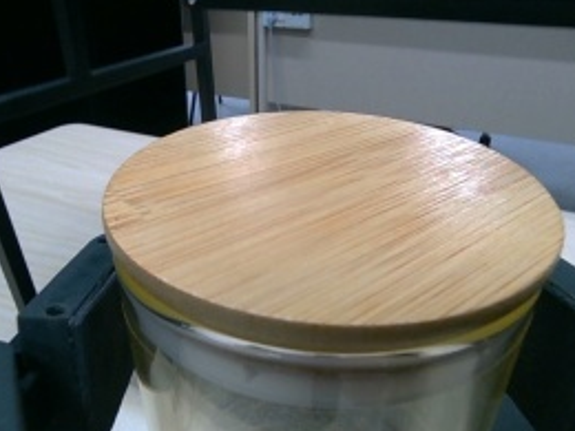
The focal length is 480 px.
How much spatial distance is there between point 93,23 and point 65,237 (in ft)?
4.08

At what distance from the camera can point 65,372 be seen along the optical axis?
0.07 m

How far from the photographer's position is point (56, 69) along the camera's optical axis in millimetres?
1383

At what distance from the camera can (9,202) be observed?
16.88 inches

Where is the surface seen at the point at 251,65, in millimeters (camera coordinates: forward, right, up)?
(1650, -127, 515)

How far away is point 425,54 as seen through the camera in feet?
5.09

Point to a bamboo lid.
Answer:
[330,217]

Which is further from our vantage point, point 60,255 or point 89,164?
point 89,164

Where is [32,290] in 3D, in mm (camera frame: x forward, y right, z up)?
(274, -150, -44)

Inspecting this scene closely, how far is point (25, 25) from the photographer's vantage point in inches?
48.52

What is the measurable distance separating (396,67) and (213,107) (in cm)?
134.6

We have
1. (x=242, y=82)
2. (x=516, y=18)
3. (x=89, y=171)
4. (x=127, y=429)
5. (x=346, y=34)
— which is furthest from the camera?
(x=242, y=82)

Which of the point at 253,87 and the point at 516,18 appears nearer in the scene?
the point at 516,18

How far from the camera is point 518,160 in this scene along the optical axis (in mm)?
2141

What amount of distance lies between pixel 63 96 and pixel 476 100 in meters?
1.50

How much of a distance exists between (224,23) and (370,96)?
1.852 feet

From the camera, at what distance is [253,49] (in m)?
1.62

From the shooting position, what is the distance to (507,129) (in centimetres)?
154.1
